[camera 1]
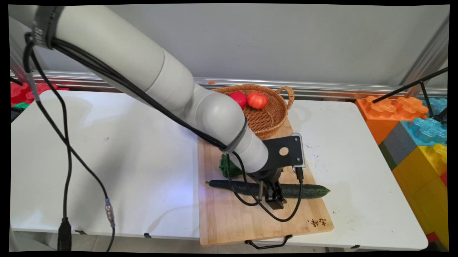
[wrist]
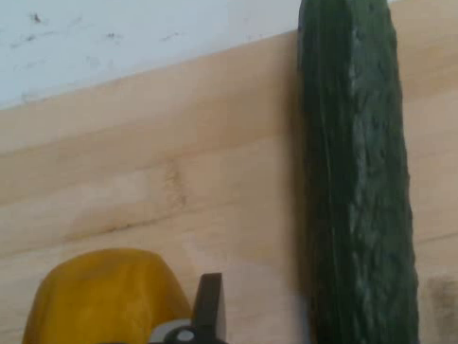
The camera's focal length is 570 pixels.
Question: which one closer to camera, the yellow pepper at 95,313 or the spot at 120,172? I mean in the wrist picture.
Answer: the yellow pepper at 95,313

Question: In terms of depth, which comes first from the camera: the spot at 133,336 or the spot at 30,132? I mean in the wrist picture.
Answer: the spot at 133,336

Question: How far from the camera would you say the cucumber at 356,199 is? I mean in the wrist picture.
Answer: about 19.1 cm

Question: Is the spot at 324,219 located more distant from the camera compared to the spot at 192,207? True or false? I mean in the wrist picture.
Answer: false

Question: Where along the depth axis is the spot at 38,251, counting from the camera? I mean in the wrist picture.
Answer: about 24.7 cm

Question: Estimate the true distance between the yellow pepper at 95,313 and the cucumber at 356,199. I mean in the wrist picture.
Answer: about 9.2 cm

